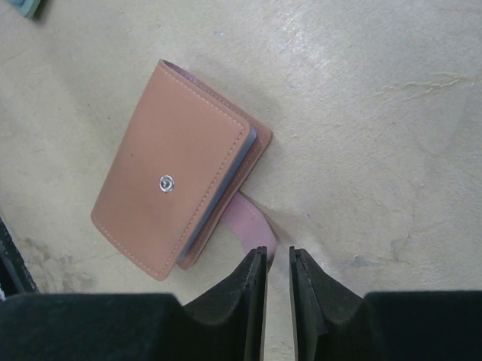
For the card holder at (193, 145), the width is 7 cm.
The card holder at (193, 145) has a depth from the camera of 17 cm.
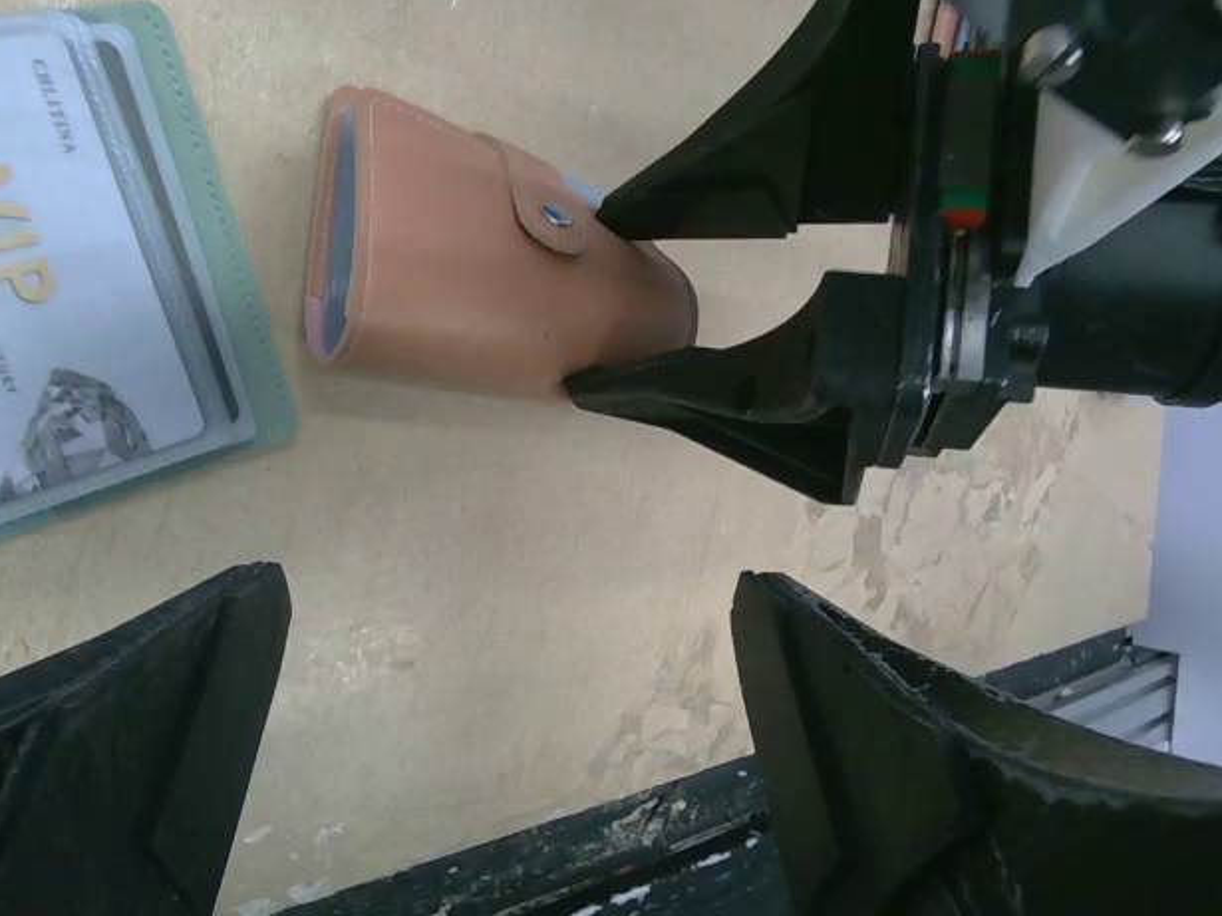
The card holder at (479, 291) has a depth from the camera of 21 cm.
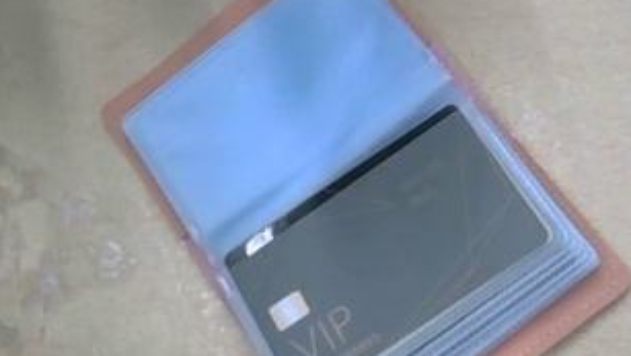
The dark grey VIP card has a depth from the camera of 26 cm.
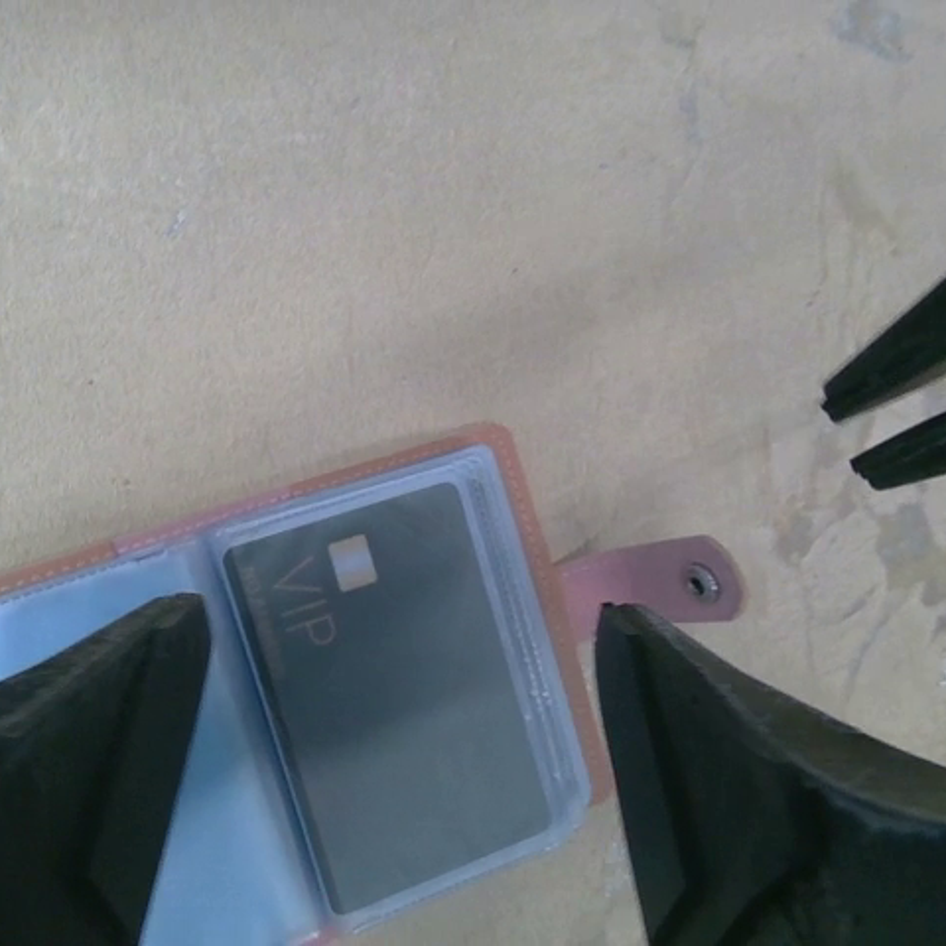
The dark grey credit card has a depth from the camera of 19 cm.
